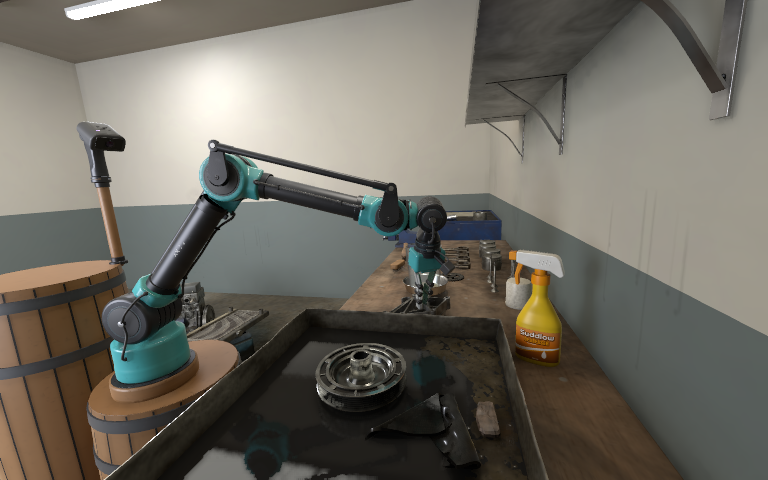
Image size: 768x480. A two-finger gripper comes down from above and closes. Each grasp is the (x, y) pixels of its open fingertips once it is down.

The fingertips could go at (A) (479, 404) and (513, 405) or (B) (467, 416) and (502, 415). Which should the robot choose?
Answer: B

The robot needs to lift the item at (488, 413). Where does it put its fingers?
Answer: [[467, 419], [503, 421]]

